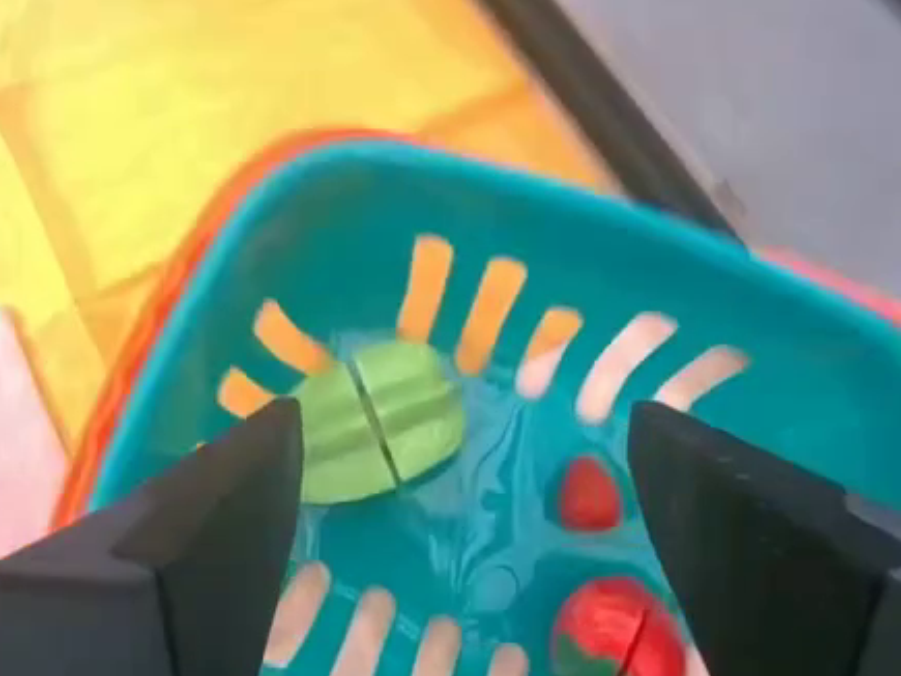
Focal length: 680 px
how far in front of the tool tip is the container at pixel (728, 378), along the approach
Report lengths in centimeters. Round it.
Roughly 12 cm.

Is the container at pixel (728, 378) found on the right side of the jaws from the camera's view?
Yes.

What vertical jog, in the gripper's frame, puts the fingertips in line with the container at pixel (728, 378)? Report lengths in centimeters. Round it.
4 cm down.

